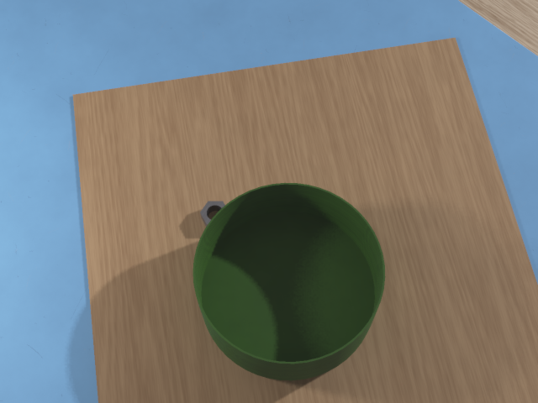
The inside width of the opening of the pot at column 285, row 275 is 16.8 cm.
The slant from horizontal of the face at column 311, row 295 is 0°.
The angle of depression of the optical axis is 65°.
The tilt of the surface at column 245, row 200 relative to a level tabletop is 90°.
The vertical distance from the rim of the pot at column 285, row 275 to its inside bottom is 6.1 cm.
